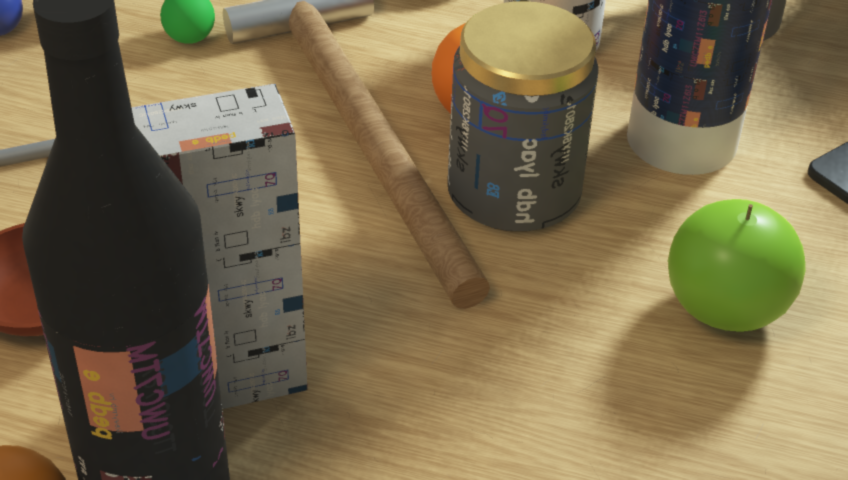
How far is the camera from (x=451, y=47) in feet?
3.026

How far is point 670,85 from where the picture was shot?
883 mm

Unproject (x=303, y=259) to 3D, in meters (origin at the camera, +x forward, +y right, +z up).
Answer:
(0.855, -0.075, -0.012)

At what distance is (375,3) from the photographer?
1067 millimetres

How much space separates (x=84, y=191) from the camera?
55.6 cm

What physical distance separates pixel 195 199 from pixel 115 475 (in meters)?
0.137

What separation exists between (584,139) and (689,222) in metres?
0.089

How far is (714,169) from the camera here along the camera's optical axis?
92.7 centimetres

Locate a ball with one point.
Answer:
(187, 19)

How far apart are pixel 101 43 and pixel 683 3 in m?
0.432

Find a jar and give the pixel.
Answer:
[521,115]

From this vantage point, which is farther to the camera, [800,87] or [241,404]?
[800,87]

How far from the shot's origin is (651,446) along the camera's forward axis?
0.753 m

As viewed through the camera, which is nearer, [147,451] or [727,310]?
[147,451]

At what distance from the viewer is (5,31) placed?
3.308 feet

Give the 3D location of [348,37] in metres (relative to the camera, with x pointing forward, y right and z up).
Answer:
(1.032, -0.057, 0.152)

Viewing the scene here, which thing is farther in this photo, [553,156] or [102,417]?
[553,156]

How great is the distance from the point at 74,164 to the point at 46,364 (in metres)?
0.264

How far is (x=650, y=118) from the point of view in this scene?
2.987 ft
